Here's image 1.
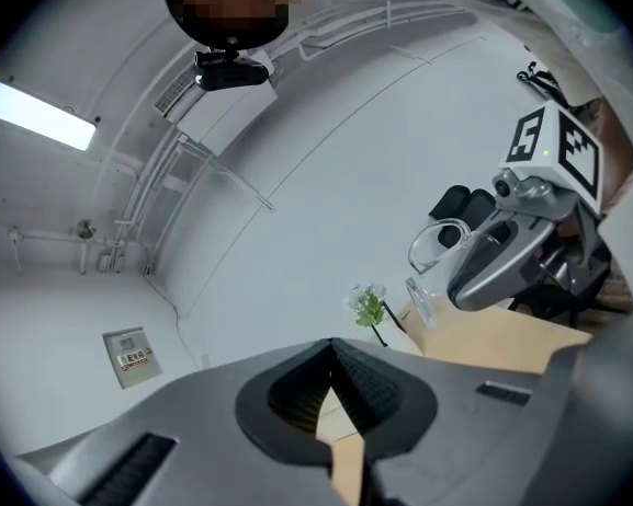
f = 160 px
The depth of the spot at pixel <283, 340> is 125 cm.
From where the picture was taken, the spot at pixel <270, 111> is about 146 cm away.
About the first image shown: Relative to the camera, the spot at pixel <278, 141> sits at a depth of 139 cm.
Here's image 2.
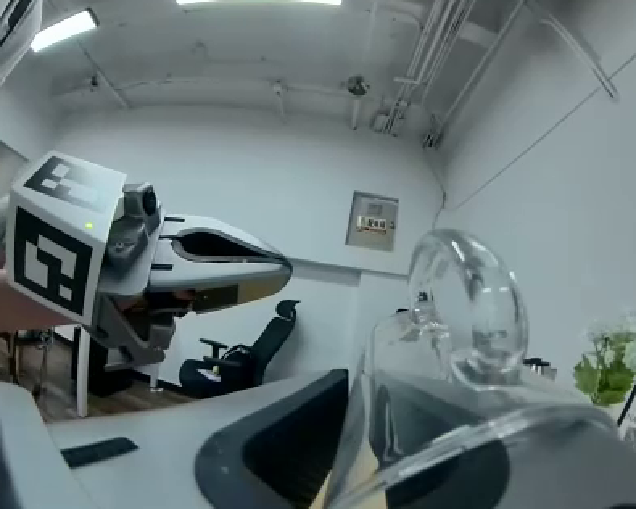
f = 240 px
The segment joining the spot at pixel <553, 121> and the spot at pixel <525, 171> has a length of 33 cm.
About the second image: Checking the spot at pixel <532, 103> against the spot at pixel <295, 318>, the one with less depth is the spot at pixel <532, 103>.
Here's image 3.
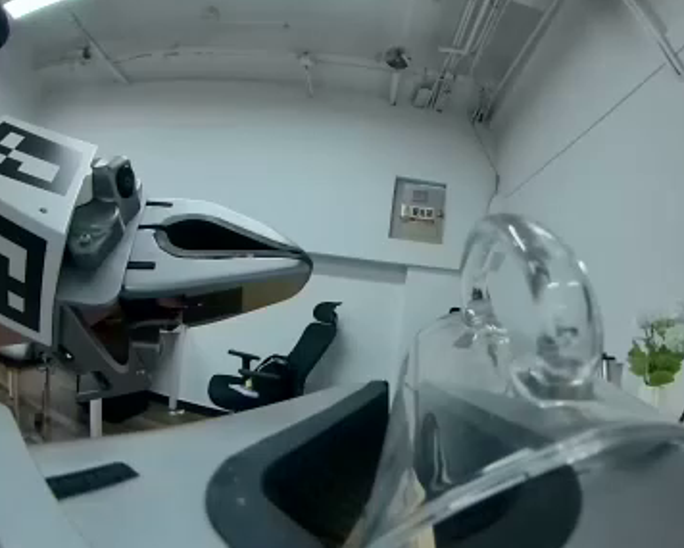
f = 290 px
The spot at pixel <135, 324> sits 17 cm from the camera.
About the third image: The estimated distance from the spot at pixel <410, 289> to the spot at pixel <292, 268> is 216 cm.
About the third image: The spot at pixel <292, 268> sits 18 cm from the camera.
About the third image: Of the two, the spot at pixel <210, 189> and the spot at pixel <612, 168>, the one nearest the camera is the spot at pixel <612, 168>.
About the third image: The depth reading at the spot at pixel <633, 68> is 70 cm.
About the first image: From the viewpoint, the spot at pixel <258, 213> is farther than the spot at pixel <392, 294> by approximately 33 cm.
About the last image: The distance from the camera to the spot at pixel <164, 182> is 243 cm.
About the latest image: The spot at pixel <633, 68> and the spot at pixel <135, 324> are 178 cm apart.
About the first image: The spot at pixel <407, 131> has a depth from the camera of 108 cm.
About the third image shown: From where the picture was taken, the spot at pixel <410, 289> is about 226 cm away.
